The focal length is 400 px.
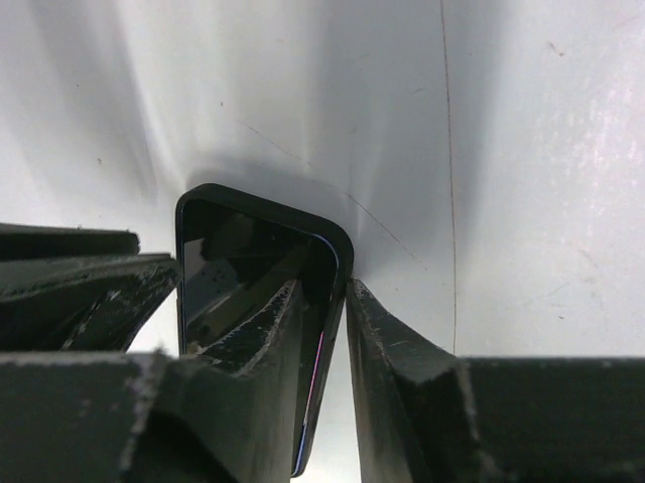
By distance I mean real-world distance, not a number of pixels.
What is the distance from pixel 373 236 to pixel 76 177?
0.510ft

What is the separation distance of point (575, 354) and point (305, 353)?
0.101 meters

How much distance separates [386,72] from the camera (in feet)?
0.406

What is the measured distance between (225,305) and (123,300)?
4.7 centimetres

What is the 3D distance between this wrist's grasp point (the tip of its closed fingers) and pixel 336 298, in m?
0.008

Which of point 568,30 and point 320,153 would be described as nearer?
point 568,30

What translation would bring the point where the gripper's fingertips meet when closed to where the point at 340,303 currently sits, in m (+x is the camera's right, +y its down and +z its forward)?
(0.007, 0.009, 0.004)

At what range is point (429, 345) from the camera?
8.6 centimetres

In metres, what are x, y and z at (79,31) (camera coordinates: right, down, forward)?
(-0.101, -0.085, 0.162)

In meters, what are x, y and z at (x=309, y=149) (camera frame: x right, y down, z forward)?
(-0.005, -0.032, 0.143)

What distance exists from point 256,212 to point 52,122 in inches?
4.75

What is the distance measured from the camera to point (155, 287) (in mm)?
149

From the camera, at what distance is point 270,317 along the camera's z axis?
0.102 m

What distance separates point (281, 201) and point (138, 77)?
7.8 centimetres

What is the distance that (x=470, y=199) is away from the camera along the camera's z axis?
0.129 m

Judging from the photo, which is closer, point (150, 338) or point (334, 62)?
point (334, 62)

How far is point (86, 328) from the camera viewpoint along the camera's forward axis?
0.124 meters

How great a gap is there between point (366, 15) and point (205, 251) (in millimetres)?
107

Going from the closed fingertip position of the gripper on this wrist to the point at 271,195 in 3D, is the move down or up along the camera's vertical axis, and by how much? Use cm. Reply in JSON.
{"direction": "up", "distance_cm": 3.4}

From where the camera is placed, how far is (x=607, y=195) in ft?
0.371

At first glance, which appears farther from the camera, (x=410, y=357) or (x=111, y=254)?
(x=111, y=254)

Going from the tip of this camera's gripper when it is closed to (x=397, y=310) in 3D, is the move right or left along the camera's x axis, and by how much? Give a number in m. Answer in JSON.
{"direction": "right", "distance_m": 0.030}

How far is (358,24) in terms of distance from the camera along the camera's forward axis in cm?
12.1

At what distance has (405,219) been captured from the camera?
5.52 inches

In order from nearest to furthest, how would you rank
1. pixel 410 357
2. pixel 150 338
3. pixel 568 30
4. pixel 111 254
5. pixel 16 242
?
pixel 410 357 → pixel 568 30 → pixel 16 242 → pixel 111 254 → pixel 150 338

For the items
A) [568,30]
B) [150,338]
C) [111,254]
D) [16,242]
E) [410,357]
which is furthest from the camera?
[150,338]

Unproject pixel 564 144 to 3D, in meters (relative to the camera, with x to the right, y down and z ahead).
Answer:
(0.070, -0.027, 0.112)
